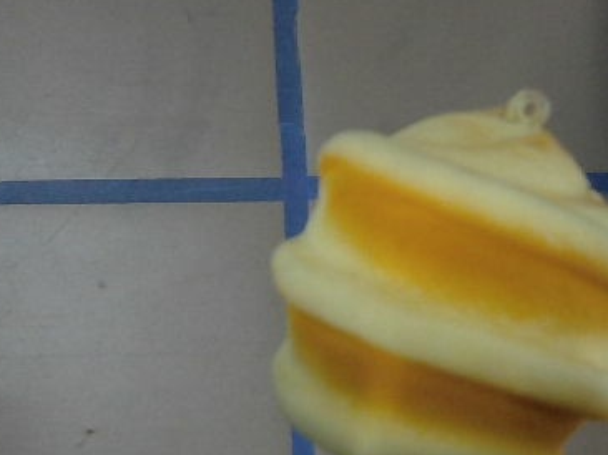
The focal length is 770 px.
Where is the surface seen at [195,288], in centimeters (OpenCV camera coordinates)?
(-4.5, 2.5, 32.8)

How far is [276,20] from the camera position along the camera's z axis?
11.43 inches

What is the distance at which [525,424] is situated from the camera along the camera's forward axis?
0.104 m

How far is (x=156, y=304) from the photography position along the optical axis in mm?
331

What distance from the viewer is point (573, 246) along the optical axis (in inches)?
3.92

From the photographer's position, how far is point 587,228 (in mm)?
101

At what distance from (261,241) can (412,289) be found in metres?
0.218

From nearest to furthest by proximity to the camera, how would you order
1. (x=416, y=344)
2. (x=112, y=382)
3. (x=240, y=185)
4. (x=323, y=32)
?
(x=416, y=344)
(x=323, y=32)
(x=240, y=185)
(x=112, y=382)

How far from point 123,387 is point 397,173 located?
268 mm

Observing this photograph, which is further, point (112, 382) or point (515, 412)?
point (112, 382)

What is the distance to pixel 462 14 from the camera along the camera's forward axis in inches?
11.22

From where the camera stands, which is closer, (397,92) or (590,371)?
(590,371)

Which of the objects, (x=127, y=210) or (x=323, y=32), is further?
(x=127, y=210)

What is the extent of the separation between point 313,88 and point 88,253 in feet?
0.378

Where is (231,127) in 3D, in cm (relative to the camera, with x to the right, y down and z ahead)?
(-2.8, -4.0, 30.4)

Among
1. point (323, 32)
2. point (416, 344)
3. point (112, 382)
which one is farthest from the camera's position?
point (112, 382)

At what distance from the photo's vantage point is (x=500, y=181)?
0.102m

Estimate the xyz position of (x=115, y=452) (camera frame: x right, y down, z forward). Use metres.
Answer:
(-0.083, 0.099, 0.355)

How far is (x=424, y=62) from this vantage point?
0.292 metres

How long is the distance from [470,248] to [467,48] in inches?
8.08

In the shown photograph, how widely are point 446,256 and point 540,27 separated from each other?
0.212 m

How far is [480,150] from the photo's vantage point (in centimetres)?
10.9

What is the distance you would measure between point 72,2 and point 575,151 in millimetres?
203
